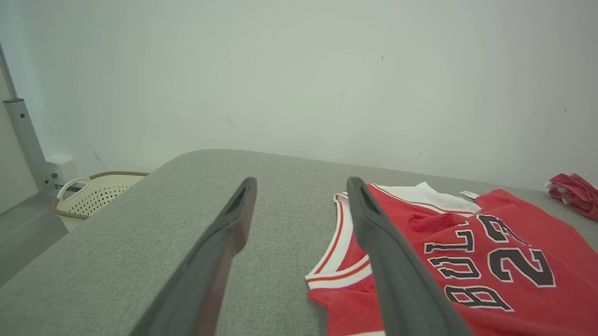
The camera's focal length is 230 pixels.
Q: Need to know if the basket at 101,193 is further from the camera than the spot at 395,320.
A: yes
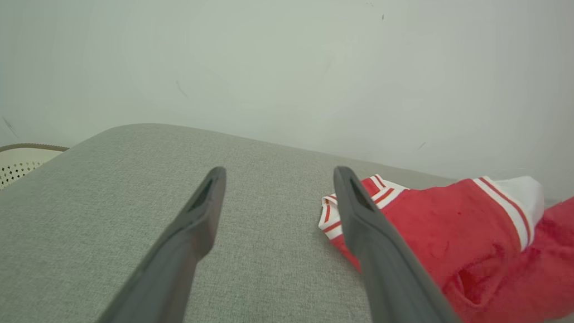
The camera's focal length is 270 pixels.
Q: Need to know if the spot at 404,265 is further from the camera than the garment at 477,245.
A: no
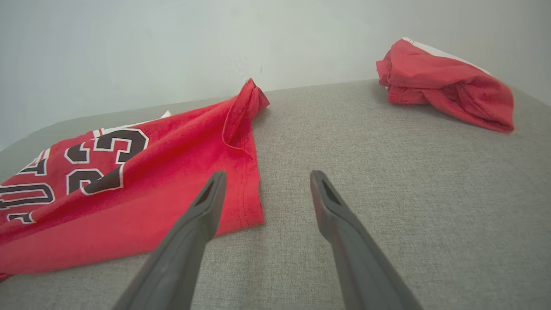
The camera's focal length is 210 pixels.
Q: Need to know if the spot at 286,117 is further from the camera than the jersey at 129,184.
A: yes
